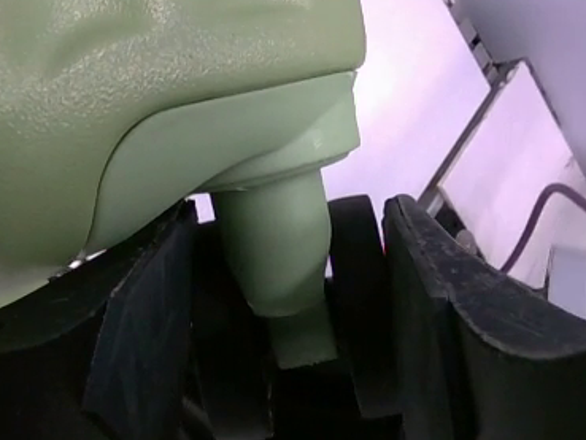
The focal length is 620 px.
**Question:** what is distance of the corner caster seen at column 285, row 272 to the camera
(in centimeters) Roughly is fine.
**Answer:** 13 centimeters

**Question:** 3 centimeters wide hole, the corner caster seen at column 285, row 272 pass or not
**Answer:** yes

